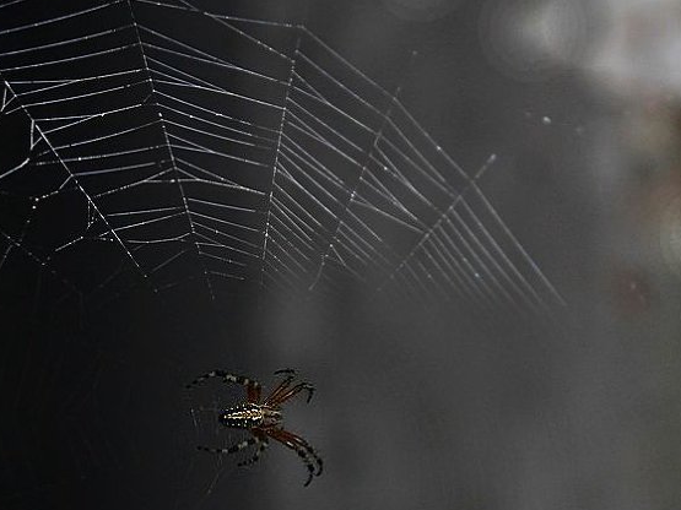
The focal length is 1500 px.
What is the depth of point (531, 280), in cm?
28.7
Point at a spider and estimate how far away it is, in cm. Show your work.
Position in the image: (264, 418)
Edge pixels: (211, 370), (322, 470)
Size in the image = sqrt((322 - 211)^2 + (470 - 370)^2) = 149 px
Physical size ≈ 2.9 cm
Depth = focal length * physical size / size in the image = 1500 * 2.9 / 149 = 29.2 cm
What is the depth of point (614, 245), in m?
0.297
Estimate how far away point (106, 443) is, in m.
0.280
